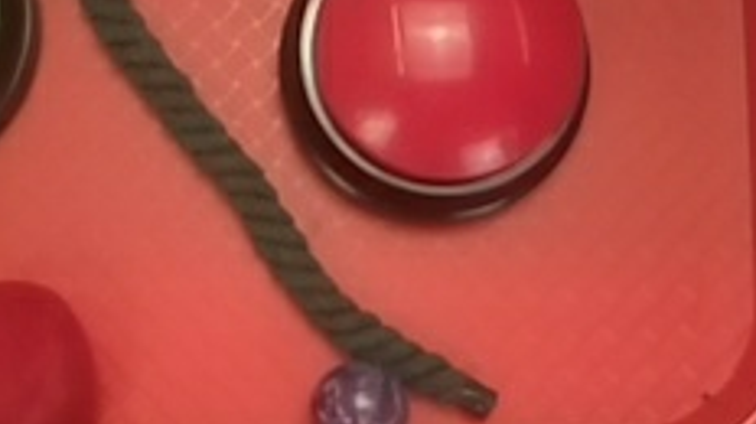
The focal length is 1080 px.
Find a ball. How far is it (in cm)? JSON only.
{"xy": [360, 409], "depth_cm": 28.4}
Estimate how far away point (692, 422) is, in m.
0.30
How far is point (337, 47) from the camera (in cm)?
28.3
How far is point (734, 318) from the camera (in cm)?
30.9
